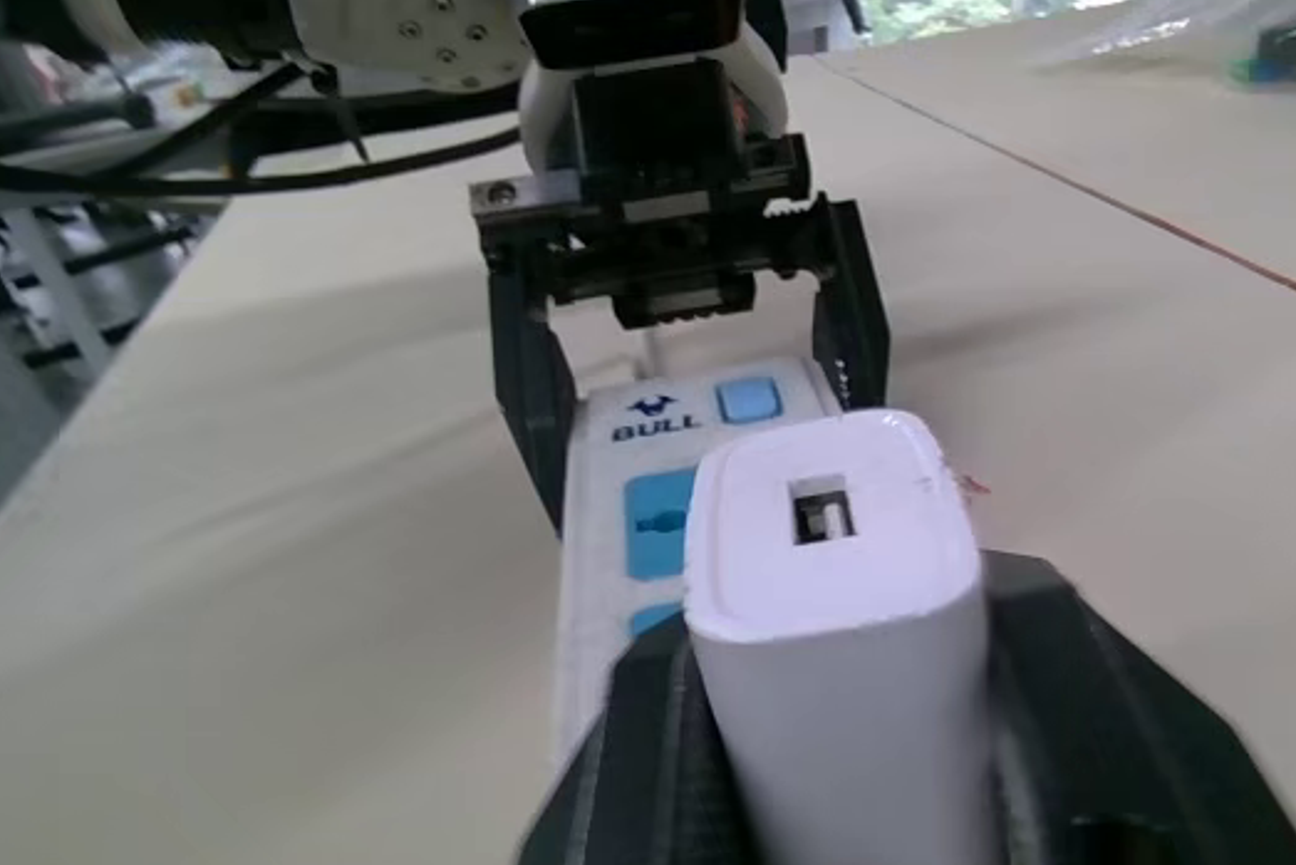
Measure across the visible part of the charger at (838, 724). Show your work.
Real size: about 2.0 cm
Edge pixels: (726, 741), (986, 704)
Apparent size = sqrt((986 - 726)^2 + (741 - 704)^2) = 263 px
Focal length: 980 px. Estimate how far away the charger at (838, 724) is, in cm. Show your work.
Depth = focal length * real size / apparent size = 980 * 2.0 / 263 = 7.5 cm
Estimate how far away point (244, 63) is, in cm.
26.8
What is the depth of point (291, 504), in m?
0.260
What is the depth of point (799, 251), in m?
0.217
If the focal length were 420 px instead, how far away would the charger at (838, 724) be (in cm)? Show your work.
Depth = focal length * real size / apparent size = 420 * 2.0 / 263 = 3.2 cm
